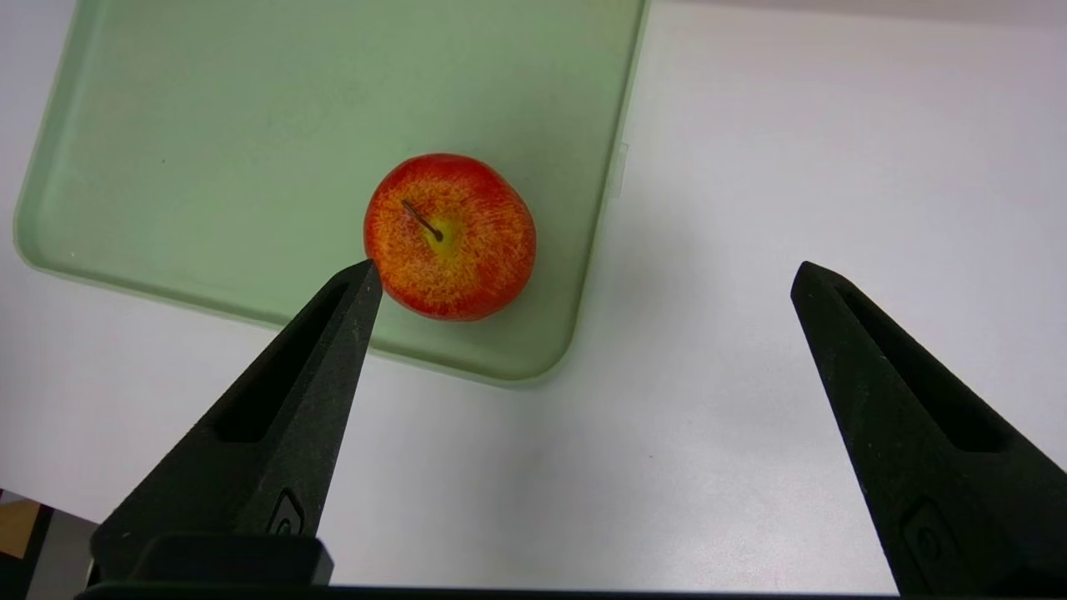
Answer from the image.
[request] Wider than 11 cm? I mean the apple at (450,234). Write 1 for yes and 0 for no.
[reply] 0
